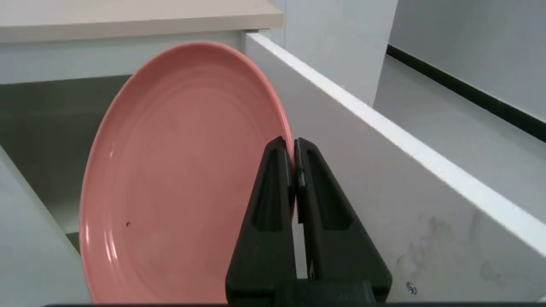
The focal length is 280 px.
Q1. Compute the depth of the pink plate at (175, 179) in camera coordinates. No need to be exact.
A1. 0.18 m

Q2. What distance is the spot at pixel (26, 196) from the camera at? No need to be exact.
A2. 0.44 m

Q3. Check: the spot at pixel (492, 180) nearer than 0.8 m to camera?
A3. no

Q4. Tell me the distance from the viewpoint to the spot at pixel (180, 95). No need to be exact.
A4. 0.17 m

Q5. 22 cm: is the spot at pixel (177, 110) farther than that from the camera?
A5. no

